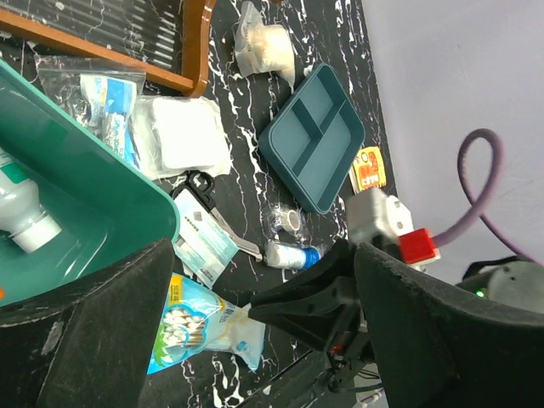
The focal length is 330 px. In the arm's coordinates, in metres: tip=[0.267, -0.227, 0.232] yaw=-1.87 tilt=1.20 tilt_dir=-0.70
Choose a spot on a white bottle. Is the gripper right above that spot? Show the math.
White bottle: pixel (31, 227)
Where the gripper would land: (101, 254)
Offset right in the image ≈ -0.060 m
Offset up in the image ≈ 0.017 m
Image right, in the arm's axes = (cos(yaw), sin(yaw)) = (cos(-1.87), sin(-1.87)) = (-0.295, -0.956)
Image up, in the arm's axes = (-sin(yaw), cos(yaw)) = (0.956, -0.295)
Move = offset right * image right + offset up * image up = -0.060 * (-0.295, -0.956) + 0.017 * (0.956, -0.295) = (0.034, 0.052) m
Goal = tip + move = (0.267, -0.227) + (0.034, 0.052) = (0.301, -0.175) m
Length of the move = sqrt(0.034^2 + 0.052^2) = 0.062 m
Lined up (within 0.02 m)? 0.062 >= 0.02, so no
